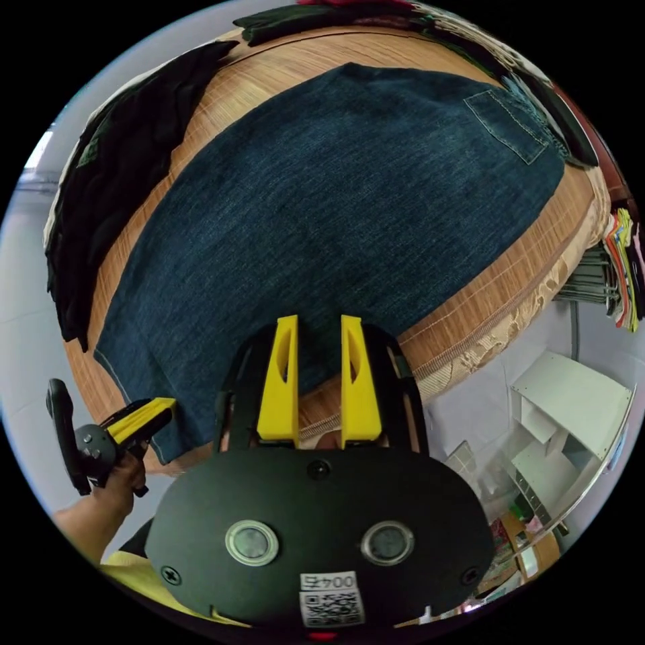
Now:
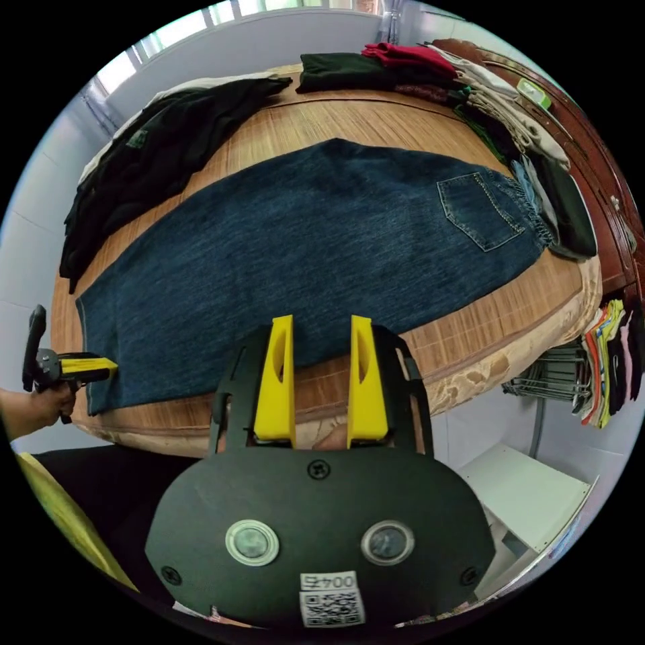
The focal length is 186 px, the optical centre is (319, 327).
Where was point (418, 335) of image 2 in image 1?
[510, 253]
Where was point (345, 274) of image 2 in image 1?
[434, 198]
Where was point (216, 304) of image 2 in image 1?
[291, 272]
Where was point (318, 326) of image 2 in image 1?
[431, 262]
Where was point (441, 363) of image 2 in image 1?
[530, 277]
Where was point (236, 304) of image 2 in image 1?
[321, 262]
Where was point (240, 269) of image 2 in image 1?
[306, 218]
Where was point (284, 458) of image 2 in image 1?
on the gripper
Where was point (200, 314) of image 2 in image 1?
[273, 293]
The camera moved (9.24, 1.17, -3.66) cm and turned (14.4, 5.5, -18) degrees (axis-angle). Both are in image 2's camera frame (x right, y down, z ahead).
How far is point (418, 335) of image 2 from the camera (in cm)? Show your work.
Match in image 1: (510, 253)
Lens distortion: too large to triangulate
Estimated depth ≈ 19.1 cm
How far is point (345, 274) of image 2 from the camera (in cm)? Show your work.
Match in image 1: (434, 198)
Lens distortion: too large to triangulate
Estimated depth ≈ 20.2 cm
